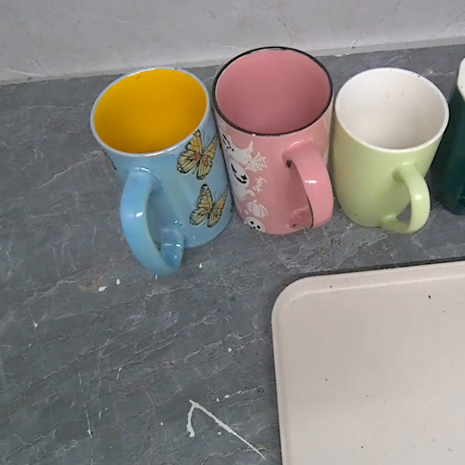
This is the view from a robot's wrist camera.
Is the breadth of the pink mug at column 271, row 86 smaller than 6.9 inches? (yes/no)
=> yes
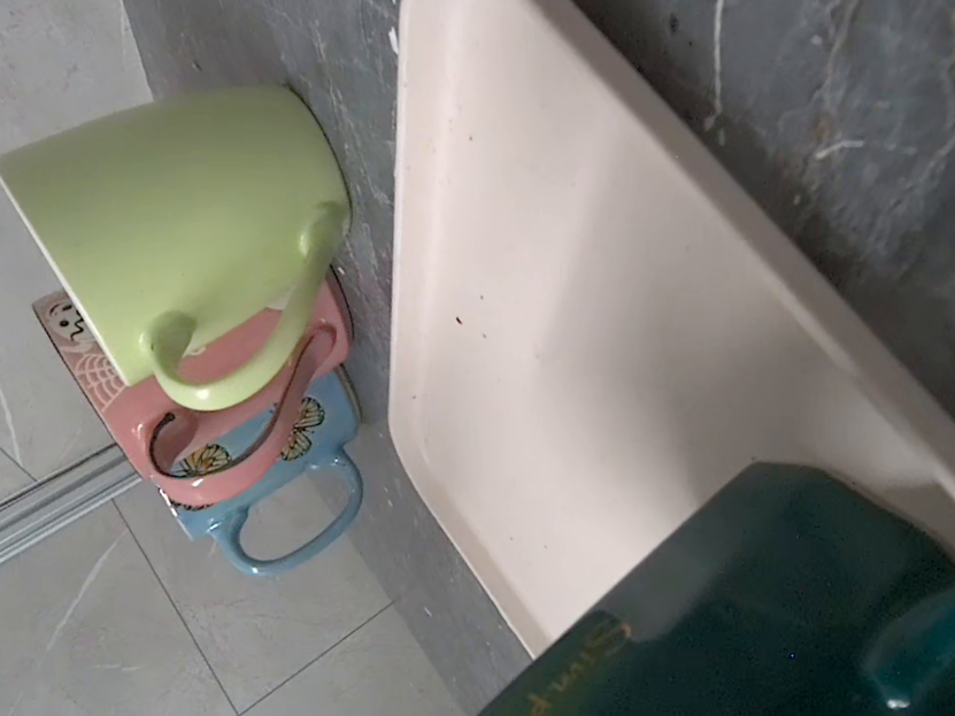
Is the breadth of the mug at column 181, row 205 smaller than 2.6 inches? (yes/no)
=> no
